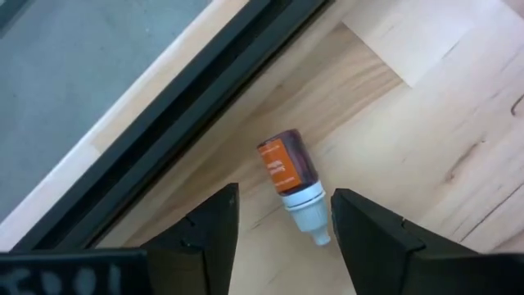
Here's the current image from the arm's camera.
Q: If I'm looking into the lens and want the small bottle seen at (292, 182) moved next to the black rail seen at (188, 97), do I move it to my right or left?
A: right
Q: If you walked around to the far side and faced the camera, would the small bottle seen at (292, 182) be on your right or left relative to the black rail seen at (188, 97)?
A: left
